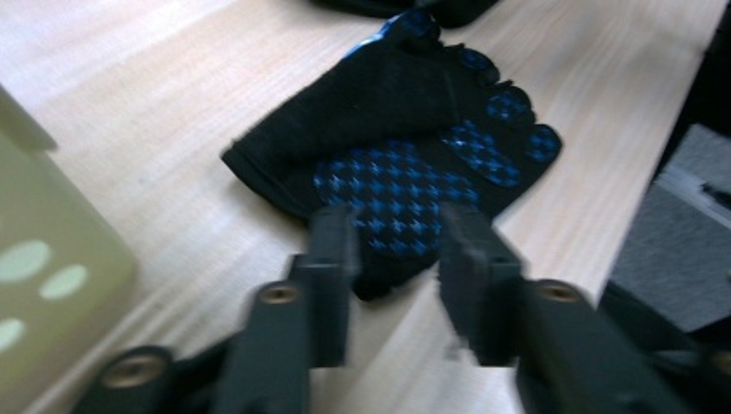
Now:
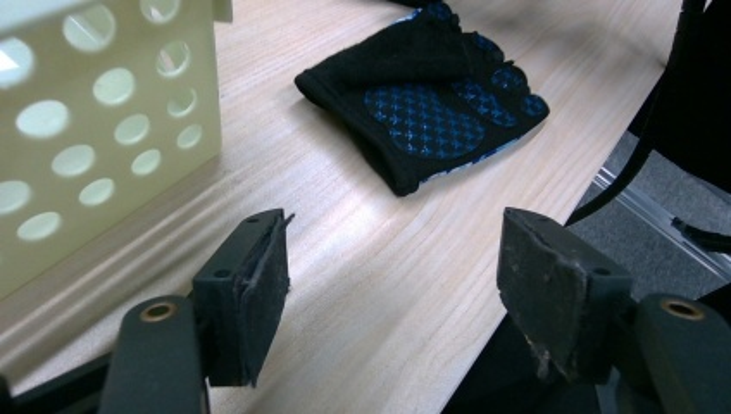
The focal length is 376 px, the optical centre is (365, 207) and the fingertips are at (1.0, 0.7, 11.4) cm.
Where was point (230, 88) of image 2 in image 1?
[153, 167]
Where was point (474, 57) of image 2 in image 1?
[462, 87]
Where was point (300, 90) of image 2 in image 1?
[232, 171]
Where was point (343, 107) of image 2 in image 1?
[286, 198]
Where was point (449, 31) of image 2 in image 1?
[428, 51]
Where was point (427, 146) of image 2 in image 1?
[399, 238]
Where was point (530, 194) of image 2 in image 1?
[551, 259]
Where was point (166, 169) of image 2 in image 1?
[42, 327]
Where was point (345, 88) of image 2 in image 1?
[288, 168]
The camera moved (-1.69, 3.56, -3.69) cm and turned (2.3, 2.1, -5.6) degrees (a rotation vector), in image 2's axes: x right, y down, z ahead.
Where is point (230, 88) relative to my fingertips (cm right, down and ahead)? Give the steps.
Same point in image 1: (153, 167)
Lens distortion: small
With the camera's turn undone = (153, 167) rotated by (-2.3, -2.1, 5.6) degrees = (140, 160)
Parallax in x = 140 - 230 = -90 px
Pixels from centre = 140 - 365 = -225 px
Depth = (focal length * move right - pixels from centre * move ahead) / parallax = (376 * (-1.69) - (-225) * (-3.69)) / (-90) = (-635.44 - 830.25) / (-90) = -1465.69 / (-90) = 16.3 cm
Right of the camera = (x - centre x) * depth / focal length = (230 - 365) * 16.3 / 376 = -5.9 cm
Down from the camera = (y - centre y) * depth / focal length = (88 - 207) * 16.3 / 376 = -5.2 cm
Offset = (right, down, depth) - fingertips = (-5.9, -5.2, 16.3) - (1.0, 0.7, 11.4) = (-6.9, -5.9, 4.9) cm
Would closing now pinch that exact spot? no
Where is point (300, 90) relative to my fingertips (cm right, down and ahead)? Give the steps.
Same point in image 1: (232, 171)
Lens distortion: small
With the camera's turn undone = (232, 171) rotated by (-2.3, -2.1, 5.6) degrees = (220, 172)
Parallax in y = 172 - 90 = 82 px
Pixels from centre = 172 - 207 = -35 px
Depth = (focal length * move down - pixels from centre * move ahead) / parallax = (376 * 3.56 - (-35) * (-3.69)) / 82 = (1338.56 - 129.15) / 82 = 1209.41 / 82 = 14.7 cm
Right of the camera = (x - centre x) * depth / focal length = (300 - 365) * 14.7 / 376 = -2.5 cm
Down from the camera = (y - centre y) * depth / focal length = (90 - 207) * 14.7 / 376 = -4.6 cm
Offset = (right, down, depth) - fingertips = (-2.5, -4.6, 14.7) - (1.0, 0.7, 11.4) = (-3.5, -5.3, 3.3) cm
Would closing now pinch that exact spot? no
